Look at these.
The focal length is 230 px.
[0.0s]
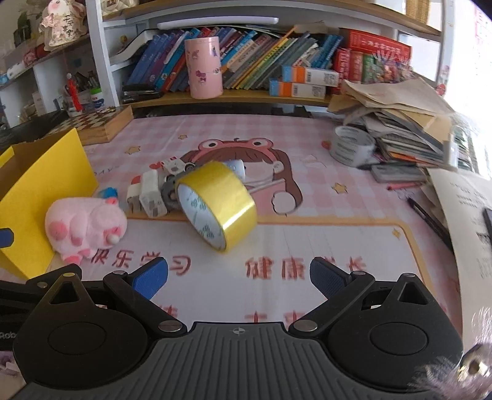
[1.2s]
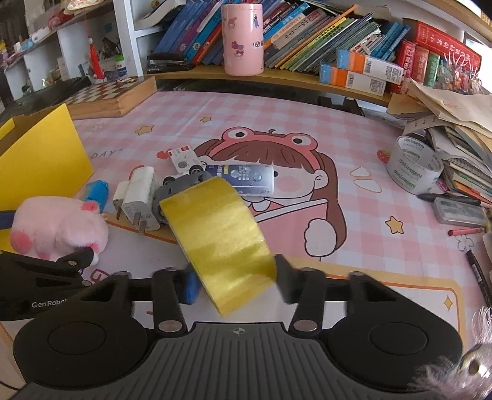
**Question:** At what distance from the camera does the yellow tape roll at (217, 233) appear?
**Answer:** Approximately 12.2 centimeters.

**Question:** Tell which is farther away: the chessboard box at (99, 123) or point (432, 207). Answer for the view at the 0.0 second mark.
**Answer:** The chessboard box at (99, 123), I'd say.

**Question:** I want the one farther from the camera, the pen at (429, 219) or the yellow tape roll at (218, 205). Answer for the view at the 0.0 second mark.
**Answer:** The pen is deeper.

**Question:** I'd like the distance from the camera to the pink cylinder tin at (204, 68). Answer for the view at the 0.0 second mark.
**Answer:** 47.7 centimeters.

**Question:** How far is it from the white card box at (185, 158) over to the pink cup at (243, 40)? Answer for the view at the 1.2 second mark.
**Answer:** approx 29.0 centimeters

